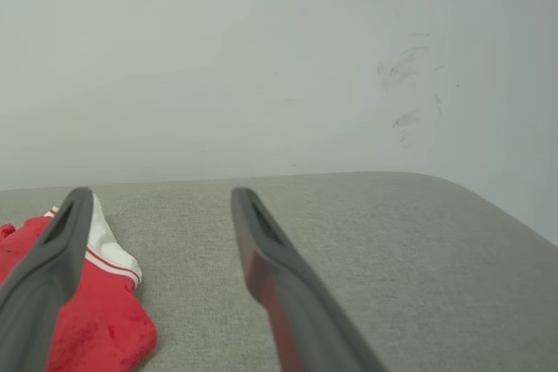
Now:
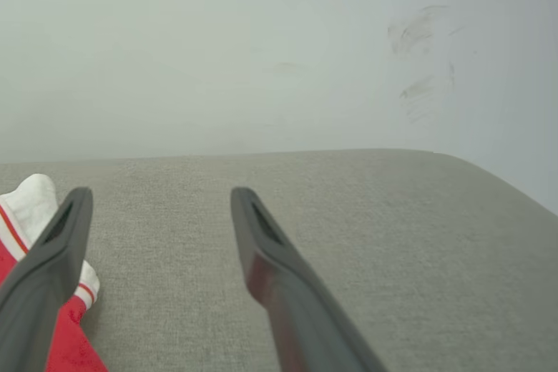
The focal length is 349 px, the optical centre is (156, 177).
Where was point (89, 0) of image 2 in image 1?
[120, 50]
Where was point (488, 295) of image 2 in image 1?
[446, 281]
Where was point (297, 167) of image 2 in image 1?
[298, 186]
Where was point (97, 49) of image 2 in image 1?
[126, 90]
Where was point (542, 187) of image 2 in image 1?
[535, 205]
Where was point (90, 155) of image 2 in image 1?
[118, 181]
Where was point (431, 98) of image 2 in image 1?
[420, 126]
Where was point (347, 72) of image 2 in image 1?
[343, 106]
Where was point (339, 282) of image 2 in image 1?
[327, 271]
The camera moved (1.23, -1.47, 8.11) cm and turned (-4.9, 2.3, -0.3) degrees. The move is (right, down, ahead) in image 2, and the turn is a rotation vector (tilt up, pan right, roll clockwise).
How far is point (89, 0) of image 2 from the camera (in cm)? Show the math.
Match in image 1: (120, 50)
Lens distortion: small
With the camera's turn undone = (120, 50) rotated by (4.9, -2.3, 0.3) degrees = (105, 14)
Shift in x = 105 - 89 = 16 px
Pixels from centre = 105 - 156 = -51 px
Depth = (focal length · move right - pixels from centre · move ahead) / shift = (349 · 1.23 - (-51) · 8.11) / 16 = (429.27 - (-413.61)) / 16 = 842.88 / 16 = 52.7 cm
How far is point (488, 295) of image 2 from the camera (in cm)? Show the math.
Match in image 1: (446, 281)
Lens distortion: too large to triangulate
Depth ≈ 22.3 cm
